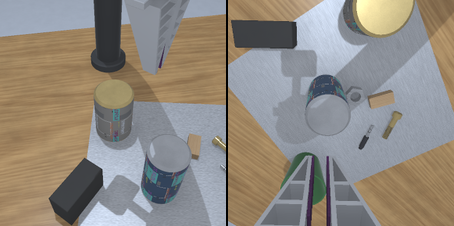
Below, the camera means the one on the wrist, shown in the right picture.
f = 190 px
farther from viewpoint the can at pixel <326, 106> vs the plug at pixel <366, 138> ... plug
depth to the bolt at pixel <391, 123> (cm) ... 41.0
real distance the plug at pixel <366, 138> to the block at pixel <264, 34> (cm) ... 28.5
the spot at <263, 171> depth estimate (cm) ... 44.8
the nut at pixel <356, 99> range from camera (cm) ... 38.5
the spot at <254, 54> distance from viewpoint (cm) ... 33.3
the block at pixel <264, 34> distance to camera (cm) ... 26.8
the spot at <257, 166> range from camera (cm) ... 43.9
